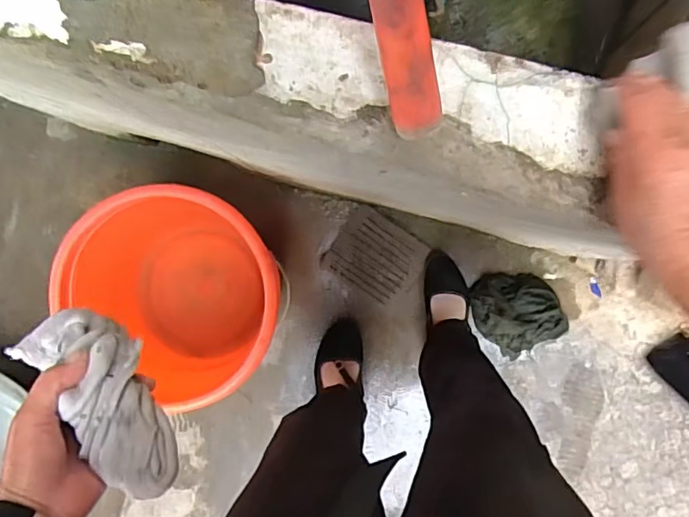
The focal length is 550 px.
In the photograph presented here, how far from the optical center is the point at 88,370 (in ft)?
1.32

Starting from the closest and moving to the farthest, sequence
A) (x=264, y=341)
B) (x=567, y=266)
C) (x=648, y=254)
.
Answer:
(x=648, y=254)
(x=264, y=341)
(x=567, y=266)

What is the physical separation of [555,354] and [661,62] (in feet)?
2.66

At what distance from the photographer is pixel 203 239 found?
1022 mm

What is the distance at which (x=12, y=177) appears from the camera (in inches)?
45.98

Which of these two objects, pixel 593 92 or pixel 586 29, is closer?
pixel 593 92

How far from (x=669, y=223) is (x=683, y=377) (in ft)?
0.32

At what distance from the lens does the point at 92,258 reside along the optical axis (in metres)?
0.87

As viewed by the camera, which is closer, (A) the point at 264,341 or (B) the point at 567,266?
(A) the point at 264,341

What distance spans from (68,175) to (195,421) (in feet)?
1.90

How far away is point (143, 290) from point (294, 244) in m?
0.29

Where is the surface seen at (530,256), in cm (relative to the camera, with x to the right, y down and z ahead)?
(37.4, -0.4, 107.7)

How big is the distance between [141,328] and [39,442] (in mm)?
675

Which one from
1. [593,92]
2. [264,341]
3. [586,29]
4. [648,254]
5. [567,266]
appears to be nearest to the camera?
[648,254]

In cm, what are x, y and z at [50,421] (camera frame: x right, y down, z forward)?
(-19.6, 10.9, 37.9)

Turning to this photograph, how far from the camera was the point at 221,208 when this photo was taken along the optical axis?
819 mm

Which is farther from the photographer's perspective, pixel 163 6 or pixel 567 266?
pixel 567 266

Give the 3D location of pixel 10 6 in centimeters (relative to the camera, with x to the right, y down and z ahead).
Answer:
(-24.2, -18.3, 41.5)

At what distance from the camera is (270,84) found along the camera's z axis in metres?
0.40

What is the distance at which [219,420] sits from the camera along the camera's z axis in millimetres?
1121

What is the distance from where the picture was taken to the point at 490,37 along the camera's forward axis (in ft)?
2.16

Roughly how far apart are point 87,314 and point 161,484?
147mm

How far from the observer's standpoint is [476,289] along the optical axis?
3.483 feet
